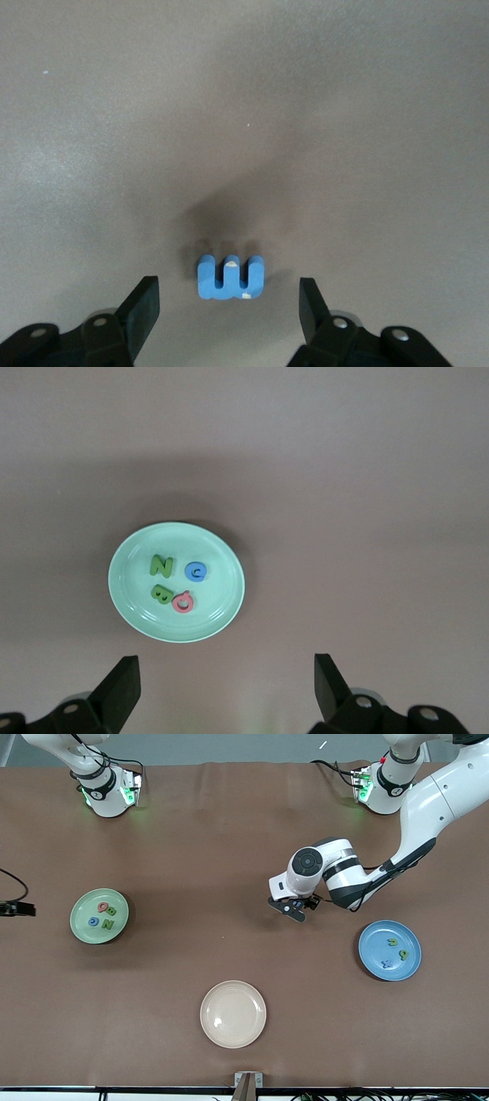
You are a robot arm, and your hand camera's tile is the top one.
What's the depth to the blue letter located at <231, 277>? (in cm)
16.2

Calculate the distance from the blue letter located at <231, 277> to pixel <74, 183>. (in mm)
97

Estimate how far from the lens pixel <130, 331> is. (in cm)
11.9

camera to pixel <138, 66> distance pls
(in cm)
13.7

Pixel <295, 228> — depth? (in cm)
16.3

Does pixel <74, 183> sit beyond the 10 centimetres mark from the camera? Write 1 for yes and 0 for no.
1

